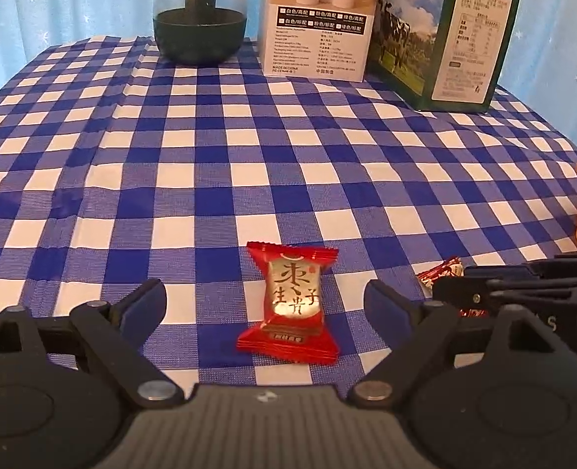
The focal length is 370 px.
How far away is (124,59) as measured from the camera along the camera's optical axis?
1.402ft

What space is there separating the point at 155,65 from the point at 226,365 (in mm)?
396

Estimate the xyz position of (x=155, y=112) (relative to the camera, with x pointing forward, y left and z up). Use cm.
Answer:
(32.9, 13.0, 11.8)

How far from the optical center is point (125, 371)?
0.215 ft

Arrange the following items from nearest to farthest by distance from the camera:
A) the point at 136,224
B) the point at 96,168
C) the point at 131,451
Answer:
the point at 131,451 → the point at 136,224 → the point at 96,168

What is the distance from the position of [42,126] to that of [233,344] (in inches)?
11.26

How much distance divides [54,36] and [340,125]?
29.94 inches

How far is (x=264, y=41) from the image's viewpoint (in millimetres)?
402

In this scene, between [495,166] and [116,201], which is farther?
[495,166]

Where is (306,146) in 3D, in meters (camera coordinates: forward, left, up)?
(0.315, -0.016, 0.076)

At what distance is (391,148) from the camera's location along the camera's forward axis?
1.090ft

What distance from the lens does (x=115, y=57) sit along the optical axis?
1.412 ft

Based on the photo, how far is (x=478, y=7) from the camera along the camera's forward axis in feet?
1.04

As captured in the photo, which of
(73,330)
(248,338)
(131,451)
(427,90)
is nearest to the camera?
(131,451)

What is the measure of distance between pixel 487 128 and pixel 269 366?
0.39 metres

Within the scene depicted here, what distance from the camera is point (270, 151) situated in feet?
1.00

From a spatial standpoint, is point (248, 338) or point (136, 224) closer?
point (248, 338)

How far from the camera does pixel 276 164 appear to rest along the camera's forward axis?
0.29 m

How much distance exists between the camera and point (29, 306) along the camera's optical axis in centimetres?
17.3

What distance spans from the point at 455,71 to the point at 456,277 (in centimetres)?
29.4

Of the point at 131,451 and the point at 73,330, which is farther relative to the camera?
the point at 73,330

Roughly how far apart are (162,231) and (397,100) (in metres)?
0.33

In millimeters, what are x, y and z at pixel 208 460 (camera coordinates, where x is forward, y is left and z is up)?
(47, 11, -34)
